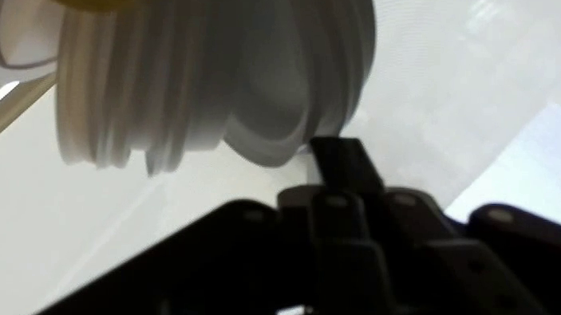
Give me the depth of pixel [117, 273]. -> 0.100 m
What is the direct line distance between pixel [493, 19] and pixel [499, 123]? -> 0.194 m
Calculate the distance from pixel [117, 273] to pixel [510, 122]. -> 1.101 m
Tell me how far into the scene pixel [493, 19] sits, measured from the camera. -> 1.112 m
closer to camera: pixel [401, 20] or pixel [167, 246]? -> pixel [167, 246]
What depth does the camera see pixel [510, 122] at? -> 1.104 m
